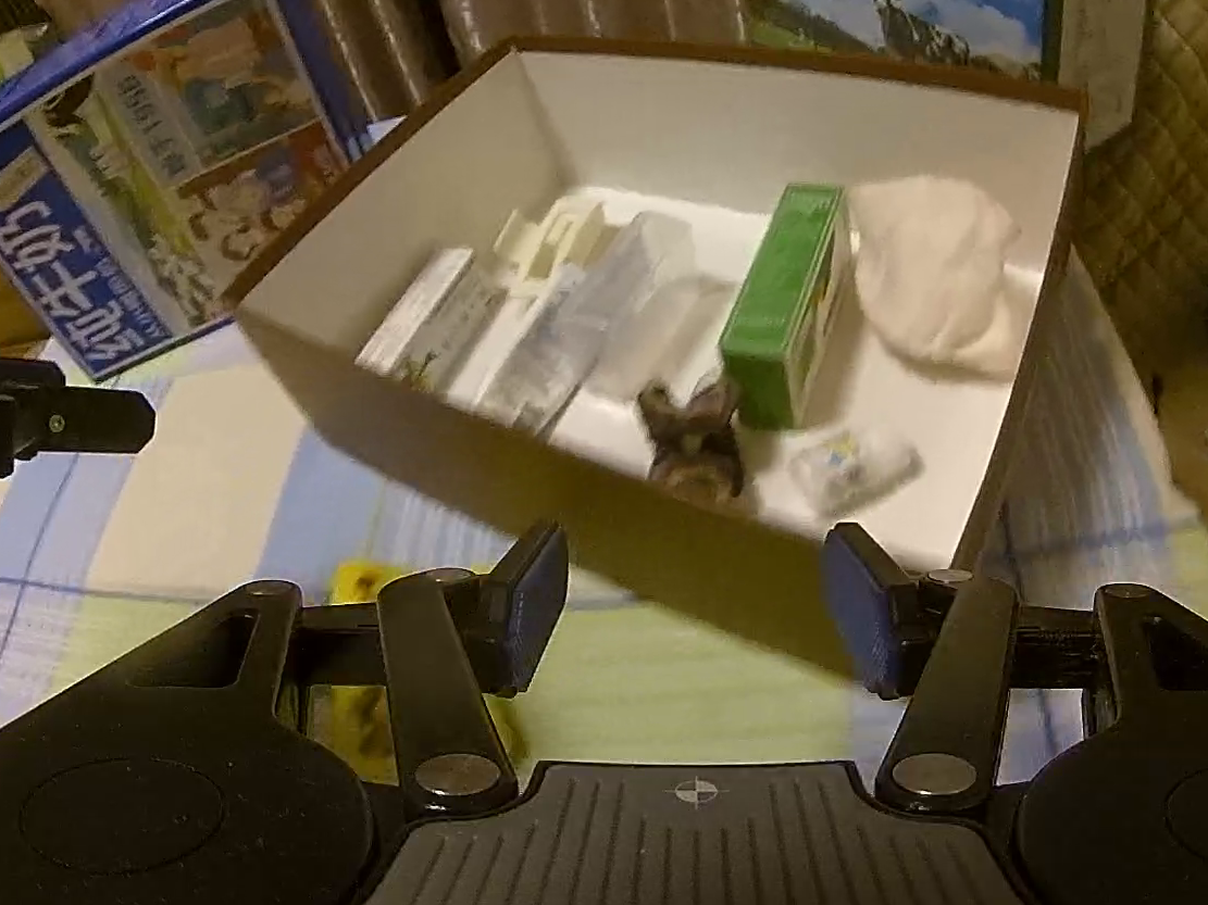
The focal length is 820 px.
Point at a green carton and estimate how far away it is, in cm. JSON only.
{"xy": [785, 301], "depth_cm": 35.7}
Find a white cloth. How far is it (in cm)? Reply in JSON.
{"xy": [937, 279], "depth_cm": 35.6}
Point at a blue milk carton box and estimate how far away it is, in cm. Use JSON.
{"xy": [144, 160], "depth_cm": 41.6}
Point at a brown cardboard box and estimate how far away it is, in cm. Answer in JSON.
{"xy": [589, 518], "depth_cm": 28.4}
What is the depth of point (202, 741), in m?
0.054
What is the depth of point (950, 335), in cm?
35.6
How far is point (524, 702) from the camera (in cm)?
31.2
